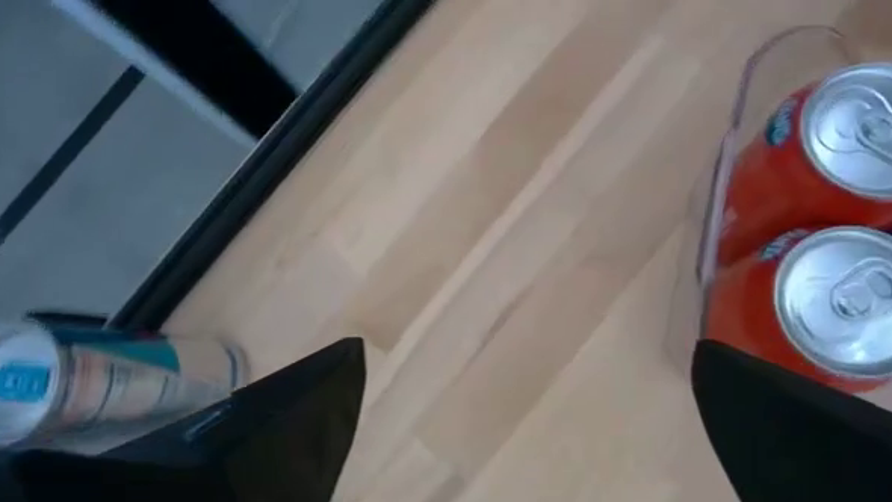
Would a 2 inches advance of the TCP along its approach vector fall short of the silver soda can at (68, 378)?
Yes
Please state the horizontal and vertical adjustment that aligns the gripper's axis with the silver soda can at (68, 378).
Left 18.6 centimeters, then down 5.9 centimeters
